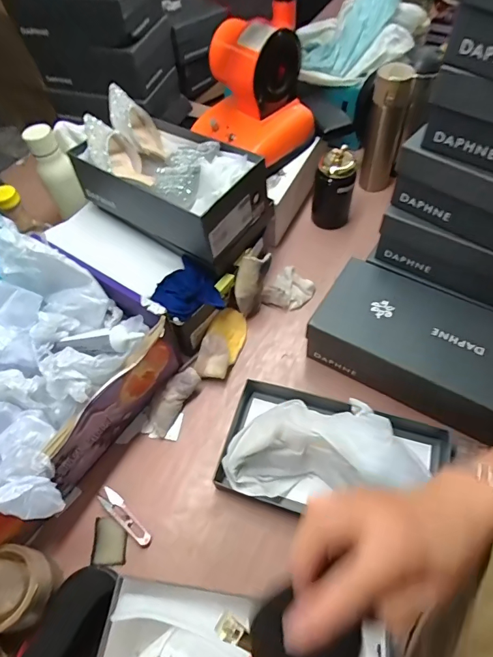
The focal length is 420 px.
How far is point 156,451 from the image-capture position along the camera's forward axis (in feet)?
2.075

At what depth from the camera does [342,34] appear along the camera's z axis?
2.834 feet

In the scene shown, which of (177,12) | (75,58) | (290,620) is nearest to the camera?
(290,620)

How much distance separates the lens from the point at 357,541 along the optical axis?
0.824ft

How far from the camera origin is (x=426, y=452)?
61.2 centimetres

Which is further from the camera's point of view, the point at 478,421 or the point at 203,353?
the point at 203,353

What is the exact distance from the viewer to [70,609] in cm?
50.7

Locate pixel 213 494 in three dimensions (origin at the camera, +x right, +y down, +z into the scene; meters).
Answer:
(-0.047, 0.235, 0.592)

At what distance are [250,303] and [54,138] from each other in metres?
0.438

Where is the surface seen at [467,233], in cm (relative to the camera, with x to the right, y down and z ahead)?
(29.6, -12.7, 56.0)

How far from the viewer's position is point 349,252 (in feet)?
3.225

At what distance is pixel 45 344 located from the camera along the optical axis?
598mm

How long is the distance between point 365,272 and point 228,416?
0.313 meters

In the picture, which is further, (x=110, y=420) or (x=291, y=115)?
(x=291, y=115)

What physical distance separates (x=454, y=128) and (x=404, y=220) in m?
0.138

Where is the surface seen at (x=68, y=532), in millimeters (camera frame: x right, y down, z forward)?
(-249, 286, 586)

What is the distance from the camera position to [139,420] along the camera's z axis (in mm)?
650

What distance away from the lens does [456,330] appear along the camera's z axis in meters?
0.597

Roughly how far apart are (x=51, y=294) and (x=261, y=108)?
1.611ft

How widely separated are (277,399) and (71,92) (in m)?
0.932

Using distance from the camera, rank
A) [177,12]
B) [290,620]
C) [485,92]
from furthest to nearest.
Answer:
[177,12]
[485,92]
[290,620]

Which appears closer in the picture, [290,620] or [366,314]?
[290,620]

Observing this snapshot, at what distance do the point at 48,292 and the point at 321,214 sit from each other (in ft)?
1.753
